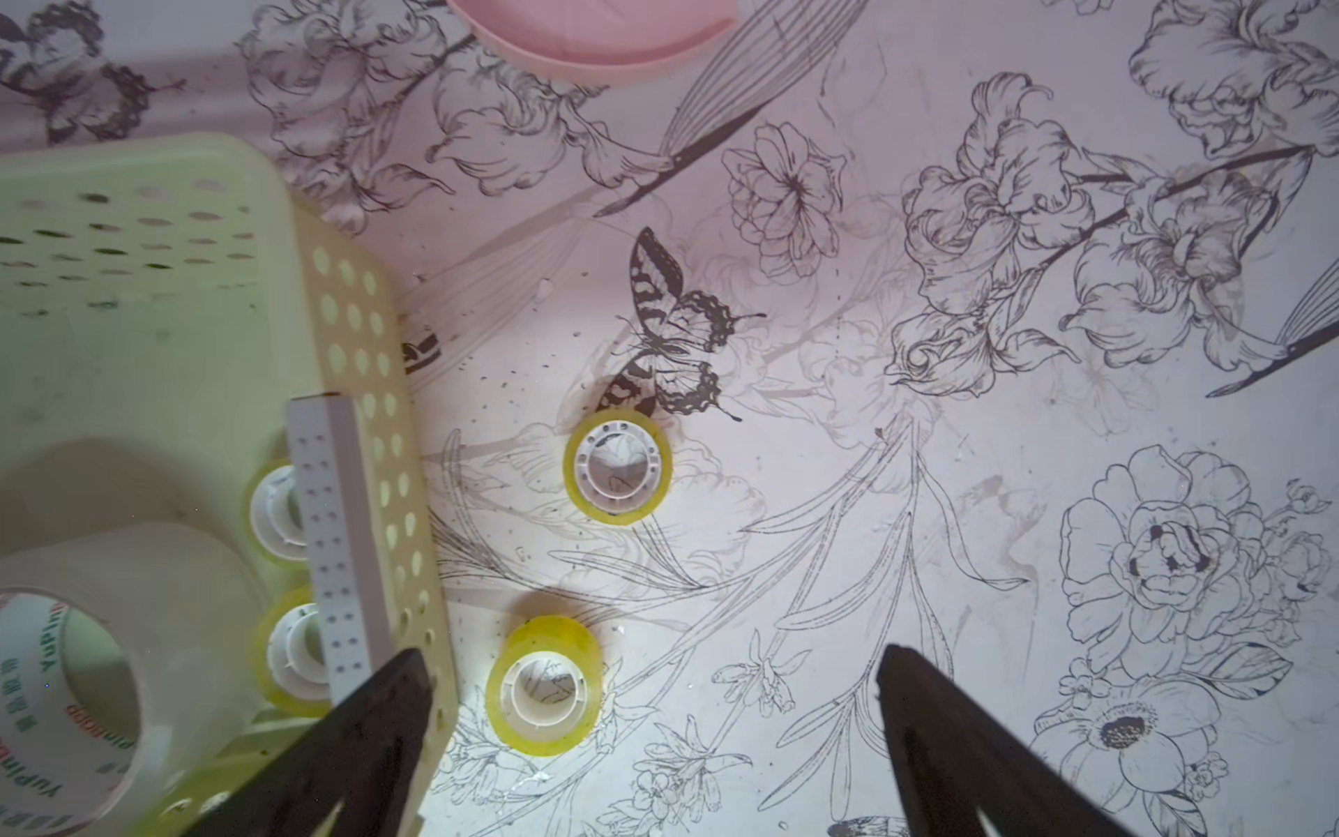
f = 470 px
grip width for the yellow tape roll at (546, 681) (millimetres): 47
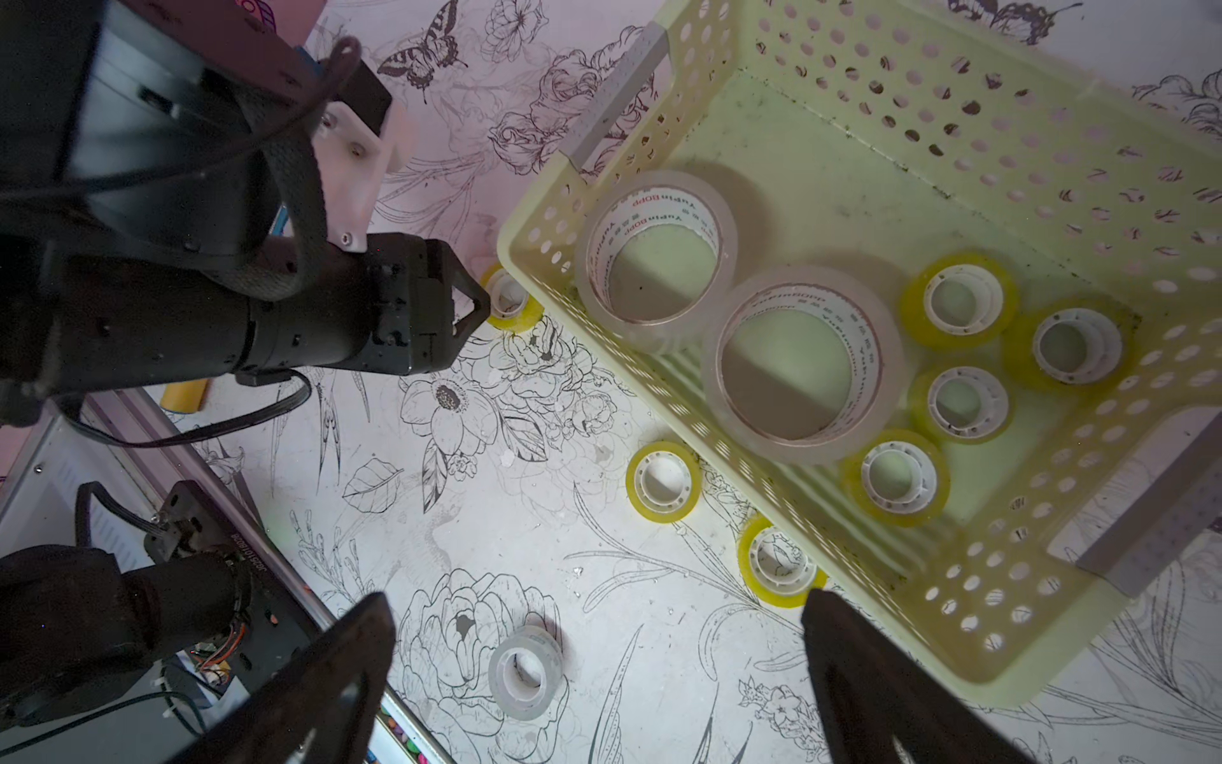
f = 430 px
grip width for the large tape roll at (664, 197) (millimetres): 91
